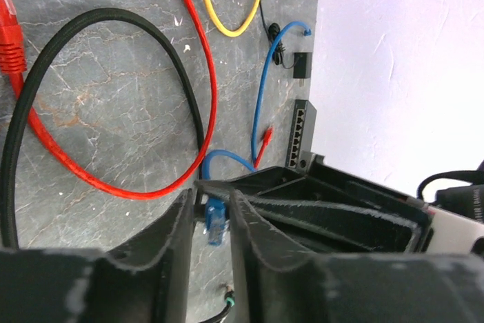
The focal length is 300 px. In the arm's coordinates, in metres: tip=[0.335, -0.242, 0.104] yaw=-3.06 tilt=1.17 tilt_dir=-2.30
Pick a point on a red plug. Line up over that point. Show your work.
Red plug: pixel (4, 32)
Spot straight below the gripper: (91, 173)
Gap right in the picture ~ -0.048 m
Gap up in the picture ~ 0.077 m
Picture right, in the arm's axes = (cos(yaw), sin(yaw)) = (cos(-3.06), sin(-3.06)) = (-0.997, -0.082)
Picture up, in the arm's axes = (-sin(yaw), cos(yaw)) = (0.082, -0.997)
Move = gap right * picture right + gap up * picture up = -0.048 * (-0.997, -0.082) + 0.077 * (0.082, -0.997) = (0.054, -0.073) m
Goal = tip + move = (0.335, -0.242) + (0.054, -0.073) = (0.389, -0.315) m
Length of the move = sqrt(0.054**2 + (-0.073)**2) = 0.091 m
Lined up before the move (within 0.02 m)? 0.091 >= 0.02, so no
